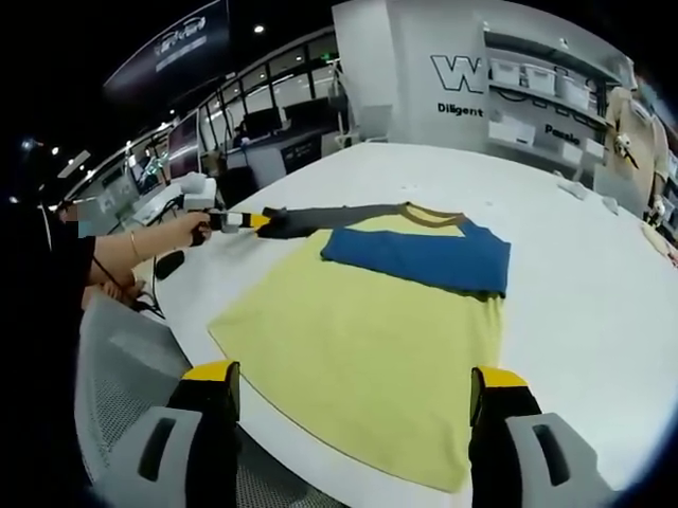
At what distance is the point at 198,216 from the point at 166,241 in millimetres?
78

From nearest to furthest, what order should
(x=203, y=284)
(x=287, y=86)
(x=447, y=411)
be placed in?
1. (x=447, y=411)
2. (x=203, y=284)
3. (x=287, y=86)

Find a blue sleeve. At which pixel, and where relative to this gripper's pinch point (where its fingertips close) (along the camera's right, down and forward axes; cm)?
[420, 257], offset (9.4, -6.7, 20.6)

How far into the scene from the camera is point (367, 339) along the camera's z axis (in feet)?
0.81

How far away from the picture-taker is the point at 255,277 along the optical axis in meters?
0.36

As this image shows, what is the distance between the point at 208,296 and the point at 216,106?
6190mm

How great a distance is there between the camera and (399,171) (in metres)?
0.66

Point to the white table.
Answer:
(593, 307)

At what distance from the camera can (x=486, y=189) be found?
0.52 metres

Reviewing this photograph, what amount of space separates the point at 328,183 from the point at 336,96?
2201 mm

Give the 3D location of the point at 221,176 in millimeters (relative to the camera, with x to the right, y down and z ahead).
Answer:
(-1636, -1128, 2327)

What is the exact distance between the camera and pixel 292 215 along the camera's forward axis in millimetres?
510

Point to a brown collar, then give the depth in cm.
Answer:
[429,217], 42.0 cm

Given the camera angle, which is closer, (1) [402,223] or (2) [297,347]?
(2) [297,347]

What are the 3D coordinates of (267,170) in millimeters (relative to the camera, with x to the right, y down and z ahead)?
(-904, -1019, 2142)

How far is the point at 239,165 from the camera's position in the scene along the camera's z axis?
224.9 cm

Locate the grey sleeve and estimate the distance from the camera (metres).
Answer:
(317, 219), 0.473 metres

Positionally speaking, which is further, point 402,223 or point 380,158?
point 380,158

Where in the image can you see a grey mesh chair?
(117, 382)

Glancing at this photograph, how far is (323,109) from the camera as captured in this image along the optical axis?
8.447 feet

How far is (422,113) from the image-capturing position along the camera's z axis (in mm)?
2084

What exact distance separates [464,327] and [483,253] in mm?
146
